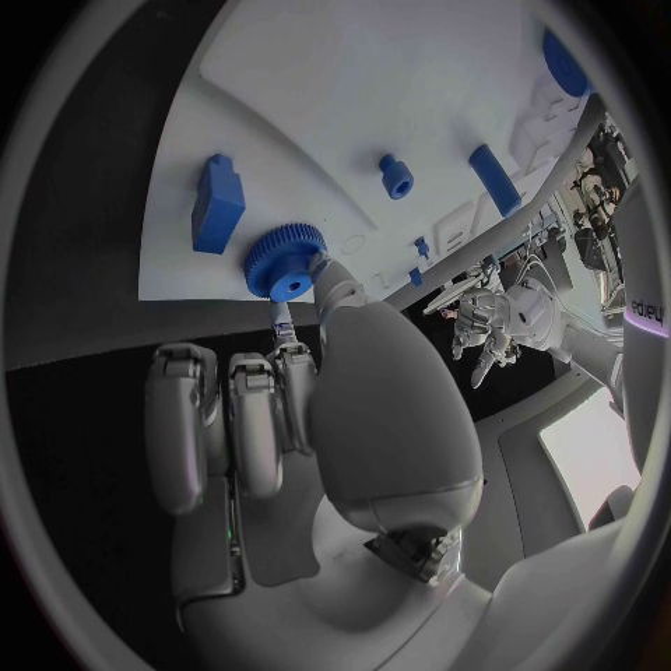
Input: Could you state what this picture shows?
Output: The picture shows a wide-angle view of a robotic hand with its fingertips at a blue gear, with other blue parts and another robotic hand nearby.
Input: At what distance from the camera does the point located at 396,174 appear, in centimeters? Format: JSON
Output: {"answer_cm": 7.7}
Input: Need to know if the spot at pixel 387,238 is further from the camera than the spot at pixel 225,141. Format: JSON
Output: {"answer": true}
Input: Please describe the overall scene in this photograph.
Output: A grey and silver robotic hand reaches towards a pale surface and touches a blue toothed gear. Several other blue parts, including a block-like piece and a cylindrical one, stand on the same surface. A second robotic hand and assorted equipment are visible on the right.
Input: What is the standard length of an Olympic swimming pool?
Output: An Olympic swimming pool is 50 metres long.
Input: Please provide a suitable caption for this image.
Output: A robotic hand grasps a blue gear among other blue parts on a pale surface.
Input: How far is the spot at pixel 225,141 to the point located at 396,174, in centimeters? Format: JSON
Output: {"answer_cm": 7.8}
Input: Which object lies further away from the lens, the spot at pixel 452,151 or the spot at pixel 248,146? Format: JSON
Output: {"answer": "spot at pixel 452,151"}
